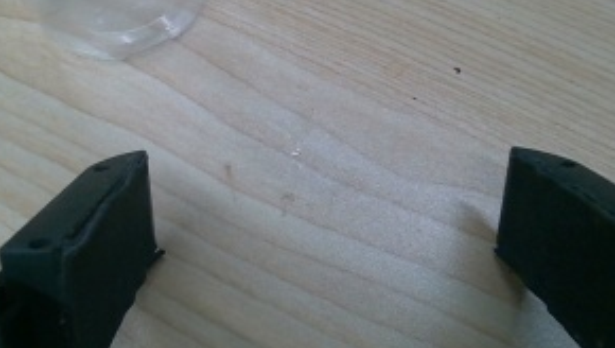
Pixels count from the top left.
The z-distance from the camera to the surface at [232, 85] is 5 inches.
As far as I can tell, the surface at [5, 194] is 4 inches from the camera.
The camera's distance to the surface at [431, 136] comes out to 5 inches.
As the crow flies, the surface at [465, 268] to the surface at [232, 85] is 3 inches.
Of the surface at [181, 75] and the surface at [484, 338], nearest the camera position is the surface at [484, 338].
